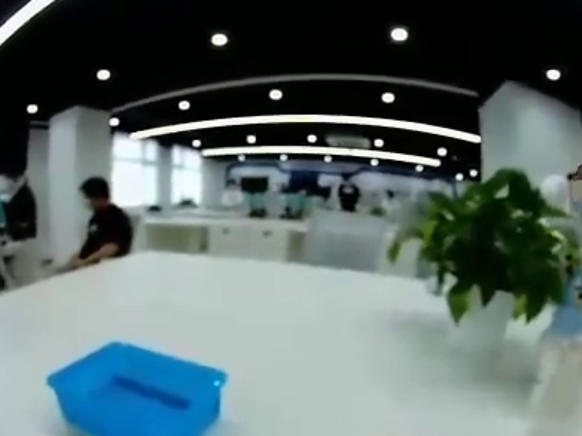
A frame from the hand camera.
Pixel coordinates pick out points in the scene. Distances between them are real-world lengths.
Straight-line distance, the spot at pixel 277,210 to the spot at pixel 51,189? About 3.65 m apart.
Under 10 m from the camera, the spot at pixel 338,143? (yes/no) Yes
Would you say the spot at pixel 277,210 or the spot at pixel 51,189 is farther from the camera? The spot at pixel 277,210 is the farther one.
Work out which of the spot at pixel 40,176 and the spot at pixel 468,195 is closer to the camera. The spot at pixel 468,195 is closer to the camera.
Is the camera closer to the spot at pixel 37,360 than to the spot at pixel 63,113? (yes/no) Yes
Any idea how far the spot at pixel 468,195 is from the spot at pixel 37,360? roughly 0.80 m
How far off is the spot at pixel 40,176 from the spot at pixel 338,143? Somewhere around 4.63 m.
